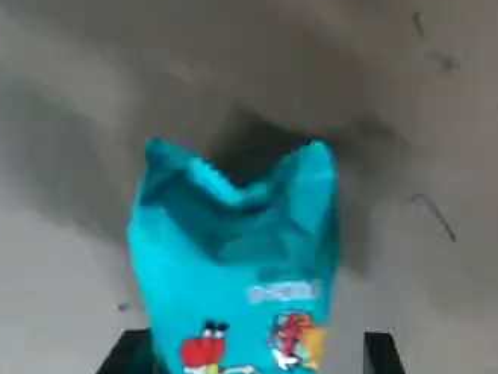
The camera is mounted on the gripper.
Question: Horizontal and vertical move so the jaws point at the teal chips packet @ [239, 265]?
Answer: The move is 0.3cm to the left and 3.1cm up.

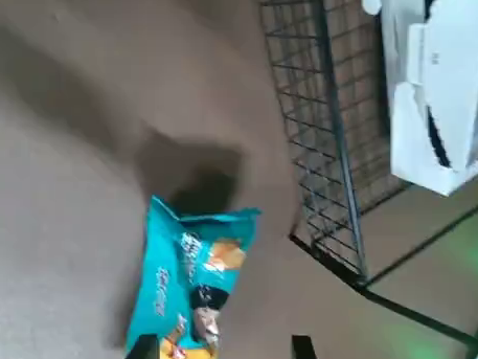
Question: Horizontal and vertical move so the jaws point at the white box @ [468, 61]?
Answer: The move is 10.5cm to the right and 11.6cm up.

